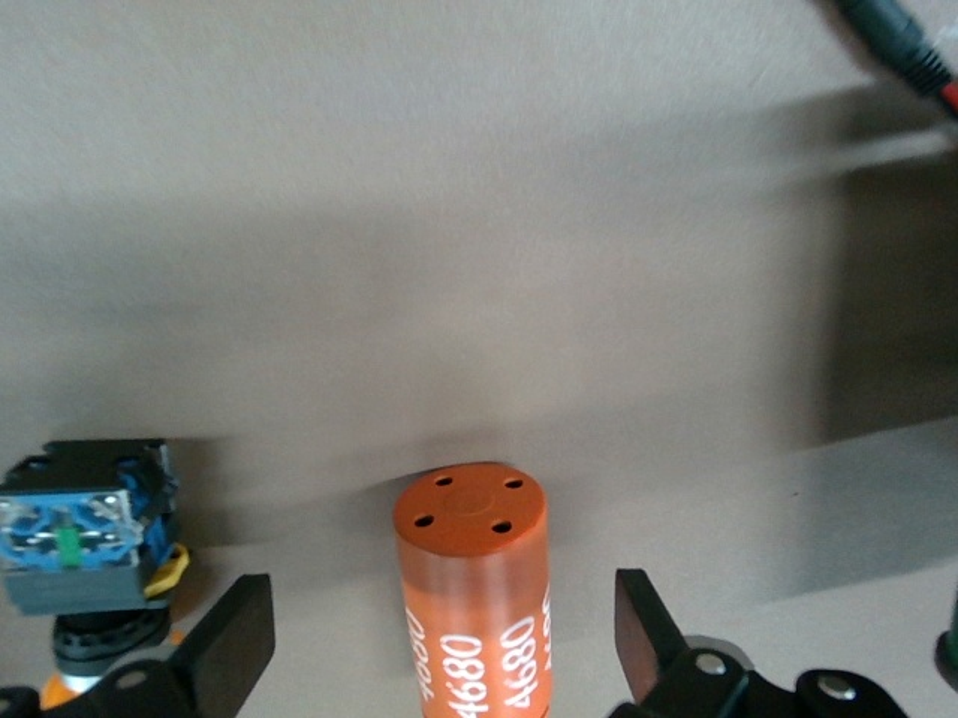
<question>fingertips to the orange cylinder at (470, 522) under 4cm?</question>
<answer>yep</answer>
